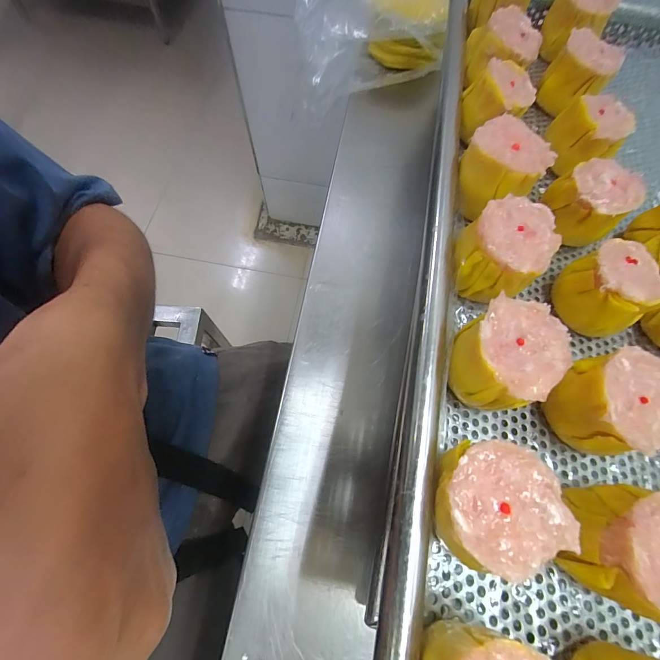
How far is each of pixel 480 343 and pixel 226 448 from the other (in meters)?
0.37

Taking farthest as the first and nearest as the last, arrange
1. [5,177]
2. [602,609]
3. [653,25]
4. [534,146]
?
[653,25], [5,177], [534,146], [602,609]

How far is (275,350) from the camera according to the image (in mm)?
469

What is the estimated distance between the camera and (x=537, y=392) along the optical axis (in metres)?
0.11

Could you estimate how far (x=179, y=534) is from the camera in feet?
1.21

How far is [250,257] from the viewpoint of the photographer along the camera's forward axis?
1232 millimetres

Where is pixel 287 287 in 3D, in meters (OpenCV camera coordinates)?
(-0.153, -0.155, 1.212)

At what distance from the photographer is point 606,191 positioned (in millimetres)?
154

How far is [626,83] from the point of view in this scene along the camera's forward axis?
0.758 ft

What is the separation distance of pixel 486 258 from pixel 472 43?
0.16 m

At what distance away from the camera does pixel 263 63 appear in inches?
27.09

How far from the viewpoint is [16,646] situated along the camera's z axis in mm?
70

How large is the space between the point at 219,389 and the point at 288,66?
604mm

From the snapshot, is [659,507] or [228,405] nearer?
[659,507]

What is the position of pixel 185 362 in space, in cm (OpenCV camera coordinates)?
(-18.1, 4.0, 41.6)

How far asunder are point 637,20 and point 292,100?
24.50 inches

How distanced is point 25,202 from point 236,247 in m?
1.06

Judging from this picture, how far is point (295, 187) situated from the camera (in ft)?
3.46

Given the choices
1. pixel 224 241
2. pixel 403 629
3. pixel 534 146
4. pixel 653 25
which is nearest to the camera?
pixel 403 629

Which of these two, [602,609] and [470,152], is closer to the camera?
[602,609]

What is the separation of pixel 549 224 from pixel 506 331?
56 millimetres

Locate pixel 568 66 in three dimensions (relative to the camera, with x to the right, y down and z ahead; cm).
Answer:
(14.0, -15.4, 19.5)

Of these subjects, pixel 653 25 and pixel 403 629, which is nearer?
pixel 403 629
